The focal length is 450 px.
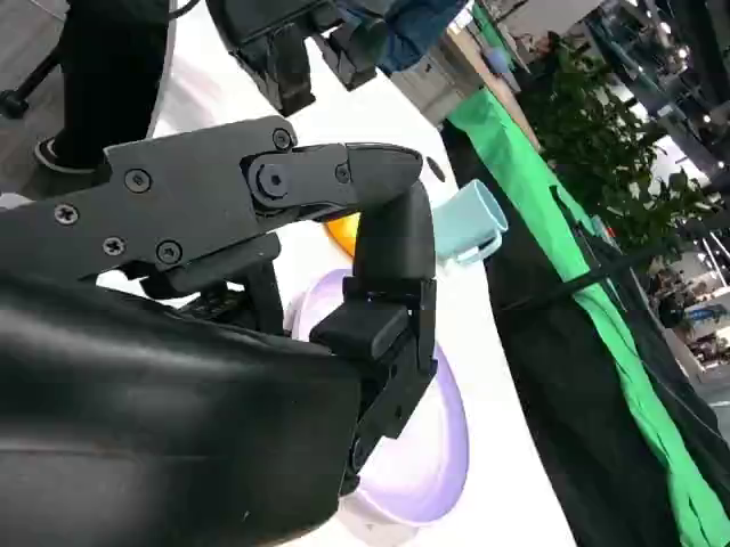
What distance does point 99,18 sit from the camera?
0.606 m

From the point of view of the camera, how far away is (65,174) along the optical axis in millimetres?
872

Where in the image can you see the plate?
[427, 445]

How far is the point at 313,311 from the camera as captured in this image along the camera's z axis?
11.72 inches

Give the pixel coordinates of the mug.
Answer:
[468,222]
